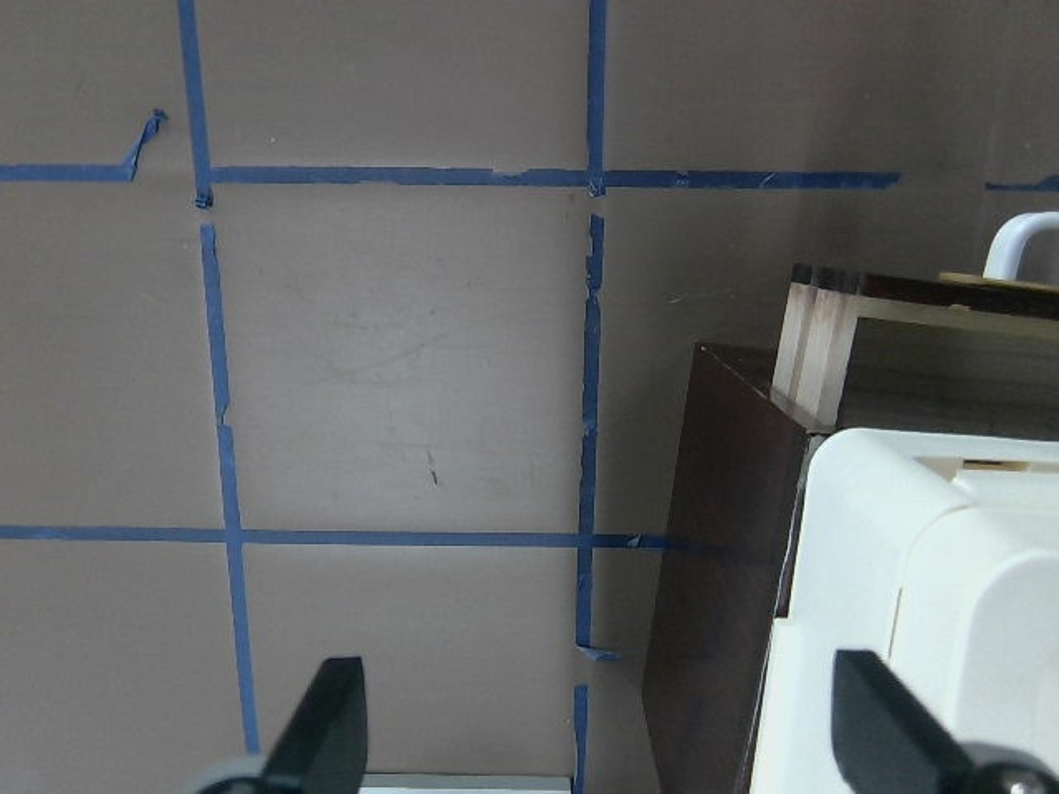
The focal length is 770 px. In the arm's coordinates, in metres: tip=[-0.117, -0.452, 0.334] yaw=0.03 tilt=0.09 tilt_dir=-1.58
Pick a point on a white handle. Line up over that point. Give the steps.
White handle: pixel (1010, 243)
Spot straight below the gripper: (558, 384)
Offset right in the picture ≈ 0.256 m
Offset up in the picture ≈ 0.082 m
Picture right, in the arm's axes = (cos(yaw), sin(yaw)) = (cos(0.03), sin(0.03)) = (1.000, 0.030)
Picture up, in the arm's axes = (-sin(yaw), cos(yaw)) = (-0.030, 1.000)
Move = offset right · picture right + offset up · picture up = 0.256 · (1.000, 0.030) + 0.082 · (-0.030, 1.000) = (0.254, 0.090) m
Target = tip + move = (-0.117, -0.452) + (0.254, 0.090) = (0.137, -0.362) m
Length of the move = √(0.254² + 0.090²) = 0.269 m
Lined up to begin with (within 0.02 m)? 0.269 ≥ 0.02, so no
